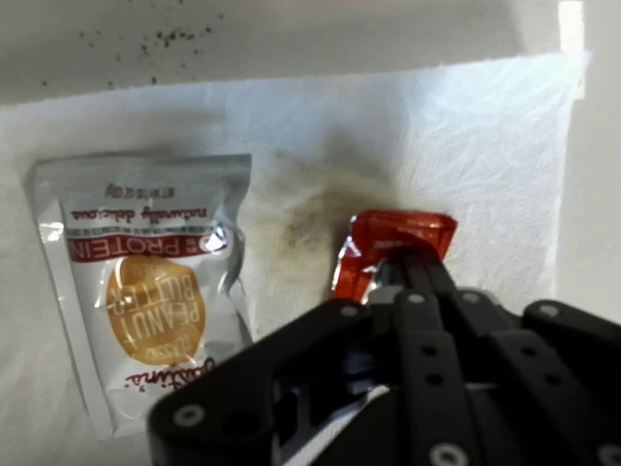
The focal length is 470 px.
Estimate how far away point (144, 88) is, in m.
0.14
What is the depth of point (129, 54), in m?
0.15
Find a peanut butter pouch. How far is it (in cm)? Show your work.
Location: (141, 237)
Opposite edges: (57, 297), (242, 297)
Size in the image = 242 − 57 = 185 px
True size ≈ 6.1 cm
Depth = focal length × true size ÷ size in the image = 470 × 6.1 ÷ 185 = 15.5 cm
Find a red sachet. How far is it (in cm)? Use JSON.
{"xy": [385, 230], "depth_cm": 15.9}
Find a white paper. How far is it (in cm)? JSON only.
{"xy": [443, 136], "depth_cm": 15.3}
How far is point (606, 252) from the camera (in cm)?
17.3
